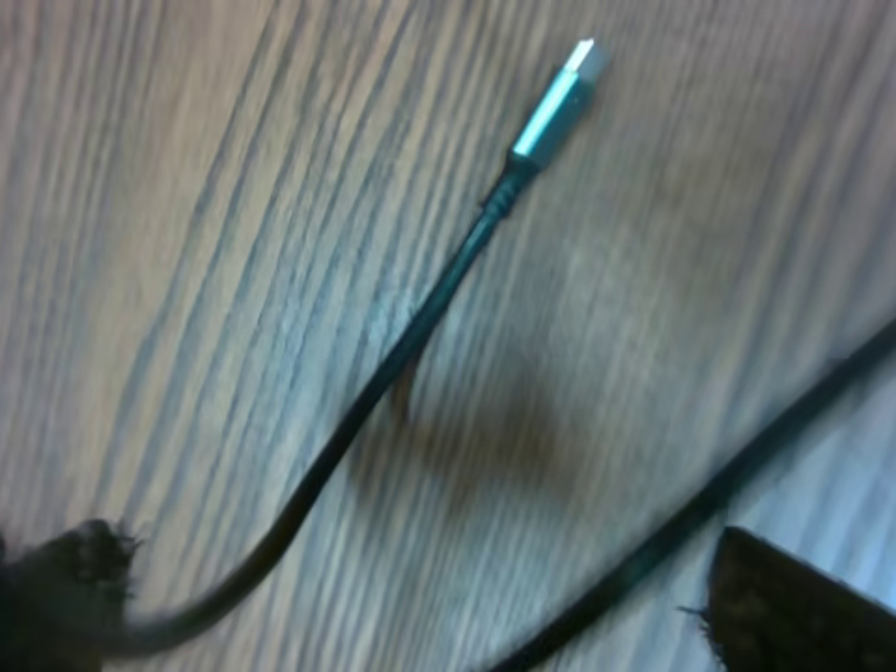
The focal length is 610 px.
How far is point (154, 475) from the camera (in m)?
0.174
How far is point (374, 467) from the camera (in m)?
0.159
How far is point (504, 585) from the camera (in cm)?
15.3
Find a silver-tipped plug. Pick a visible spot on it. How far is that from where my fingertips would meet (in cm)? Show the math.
Where the fingertips would meet: at (424, 555), depth ≈ 9.5 cm
Silver-tipped plug: at (566, 101), depth ≈ 14.3 cm
Ahead = object depth − fingertip depth = 14.3 − 9.5 = 4.8 cm
Right of the fingertips ≈ 3.3 cm
Down from the fingertips ≈ -9.0 cm
Total distance = √(ahead² + right² + down²) = √(4.8² + 3.3² + (-9.0)²) = 10.7 cm
